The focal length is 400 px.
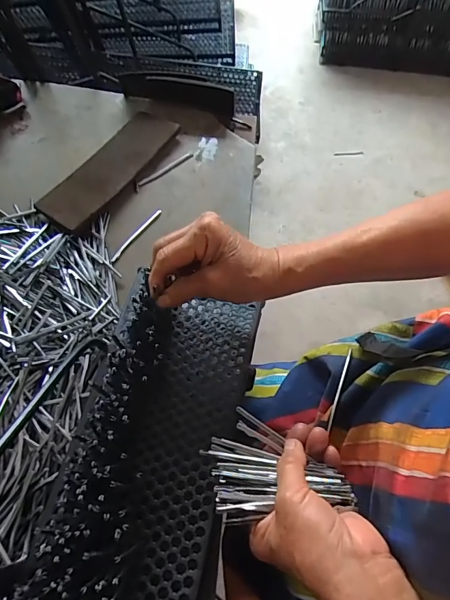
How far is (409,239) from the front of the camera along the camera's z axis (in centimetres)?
33.8

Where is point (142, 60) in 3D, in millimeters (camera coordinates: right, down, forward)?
(-188, -543, 900)

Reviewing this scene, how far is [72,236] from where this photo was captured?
1.788 feet

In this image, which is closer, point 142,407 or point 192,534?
point 192,534

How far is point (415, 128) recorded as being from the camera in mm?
1384

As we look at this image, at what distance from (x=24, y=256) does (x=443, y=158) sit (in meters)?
1.33

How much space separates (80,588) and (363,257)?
33.4 cm

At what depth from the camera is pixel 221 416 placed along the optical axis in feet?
1.57

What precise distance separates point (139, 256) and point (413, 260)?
0.35 meters

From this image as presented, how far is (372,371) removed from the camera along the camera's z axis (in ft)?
1.36

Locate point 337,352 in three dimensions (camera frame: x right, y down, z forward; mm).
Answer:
(126, 58, 444)

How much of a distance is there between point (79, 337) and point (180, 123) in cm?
39.1

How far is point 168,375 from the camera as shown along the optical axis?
1.639ft

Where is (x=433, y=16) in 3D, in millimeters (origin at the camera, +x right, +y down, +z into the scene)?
(736, -1000, 1402)

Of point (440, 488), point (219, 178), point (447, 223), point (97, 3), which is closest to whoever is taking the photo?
point (440, 488)

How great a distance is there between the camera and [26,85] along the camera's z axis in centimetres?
68.6

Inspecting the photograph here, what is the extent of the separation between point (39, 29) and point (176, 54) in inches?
11.93

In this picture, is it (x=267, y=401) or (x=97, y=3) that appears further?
(x=97, y=3)

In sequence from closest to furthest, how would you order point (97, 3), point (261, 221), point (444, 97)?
point (97, 3) < point (261, 221) < point (444, 97)

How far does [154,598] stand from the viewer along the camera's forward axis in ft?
1.03

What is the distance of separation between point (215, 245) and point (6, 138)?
50.3cm

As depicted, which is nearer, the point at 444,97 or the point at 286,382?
the point at 286,382

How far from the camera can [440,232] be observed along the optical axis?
0.33 meters
